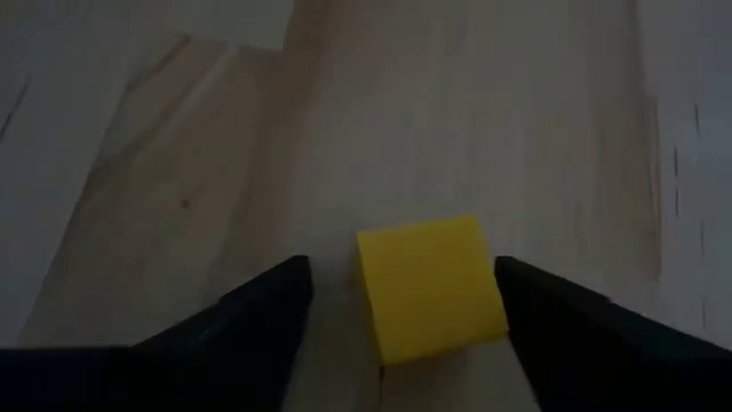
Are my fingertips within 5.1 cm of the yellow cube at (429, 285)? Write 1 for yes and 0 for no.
1
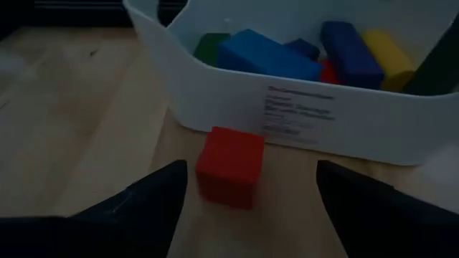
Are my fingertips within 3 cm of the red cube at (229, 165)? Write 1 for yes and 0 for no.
1
